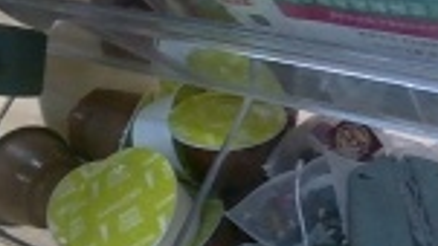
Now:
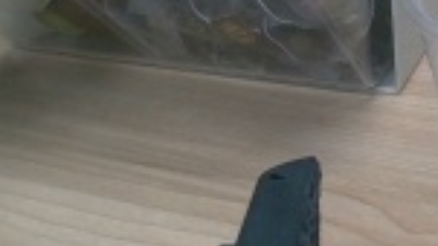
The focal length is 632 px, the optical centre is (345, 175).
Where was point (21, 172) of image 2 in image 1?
out of view
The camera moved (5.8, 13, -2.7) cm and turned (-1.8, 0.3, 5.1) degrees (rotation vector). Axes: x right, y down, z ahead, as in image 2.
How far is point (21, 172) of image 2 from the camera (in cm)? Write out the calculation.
Same point in image 1: out of view, so can't triangulate
Depth by eye ≈ 28.7 cm
